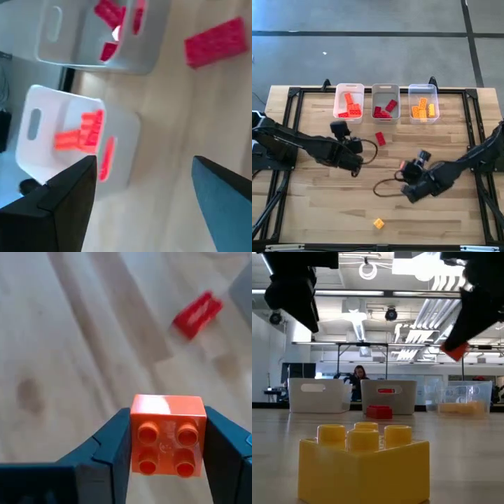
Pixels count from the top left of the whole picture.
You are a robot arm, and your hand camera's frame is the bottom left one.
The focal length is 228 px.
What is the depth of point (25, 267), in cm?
24.1
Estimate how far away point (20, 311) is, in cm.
22.1
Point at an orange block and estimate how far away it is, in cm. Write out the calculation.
Pixel: (169, 435)
Edge pixels: (166, 475), (169, 395)
Span in pixels = sqrt((169 - 166)**2 + (475 - 395)**2) = 80 px
Actual span ~ 3.5 cm
Depth = focal length * actual span / span in pixels = 228 * 3.5 / 80 = 10.0 cm
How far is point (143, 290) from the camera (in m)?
0.281
